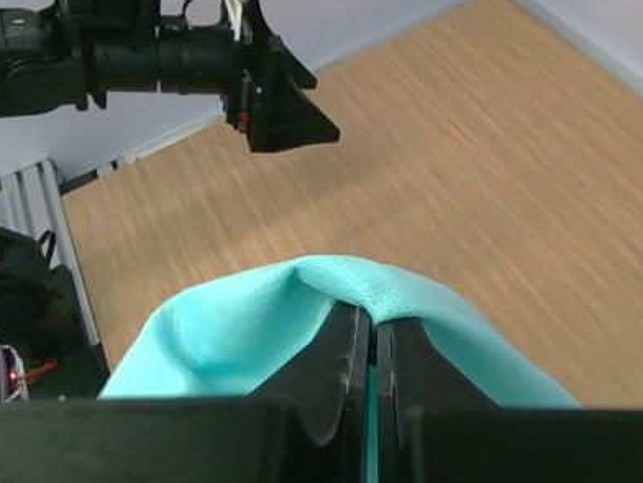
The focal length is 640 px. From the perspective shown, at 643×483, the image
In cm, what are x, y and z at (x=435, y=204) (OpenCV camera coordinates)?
(13.2, -4.3, 73.5)

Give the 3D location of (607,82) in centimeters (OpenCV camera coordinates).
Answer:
(36.6, -20.3, 78.5)

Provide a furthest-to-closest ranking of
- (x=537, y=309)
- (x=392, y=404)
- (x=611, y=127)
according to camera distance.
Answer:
(x=611, y=127), (x=537, y=309), (x=392, y=404)

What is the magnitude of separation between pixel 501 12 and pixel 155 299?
0.63m

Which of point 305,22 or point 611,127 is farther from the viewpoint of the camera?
point 305,22

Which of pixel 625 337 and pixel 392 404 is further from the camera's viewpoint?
pixel 625 337

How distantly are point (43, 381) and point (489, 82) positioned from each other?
0.64 m

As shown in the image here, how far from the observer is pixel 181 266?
768 mm

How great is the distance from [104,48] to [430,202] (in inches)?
15.20

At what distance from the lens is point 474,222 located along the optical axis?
706mm

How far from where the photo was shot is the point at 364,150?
81.2 cm

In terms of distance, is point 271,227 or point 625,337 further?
point 271,227

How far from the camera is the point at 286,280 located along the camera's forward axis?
143mm

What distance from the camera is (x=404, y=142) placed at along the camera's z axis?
2.638 feet

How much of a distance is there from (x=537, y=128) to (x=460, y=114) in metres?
0.10

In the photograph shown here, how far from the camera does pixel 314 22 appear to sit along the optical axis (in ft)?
3.12

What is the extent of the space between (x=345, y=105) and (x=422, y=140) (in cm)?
13.1

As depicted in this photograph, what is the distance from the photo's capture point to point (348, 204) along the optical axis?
0.77 meters

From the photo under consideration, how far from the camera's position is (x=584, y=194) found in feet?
2.27

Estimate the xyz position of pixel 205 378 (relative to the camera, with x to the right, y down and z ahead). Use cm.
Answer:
(-2.6, 3.2, 15.2)

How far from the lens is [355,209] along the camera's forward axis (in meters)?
0.76

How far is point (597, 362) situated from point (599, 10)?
19.00 inches

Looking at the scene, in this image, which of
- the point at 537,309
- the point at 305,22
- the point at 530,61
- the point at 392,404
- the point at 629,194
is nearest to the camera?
the point at 392,404
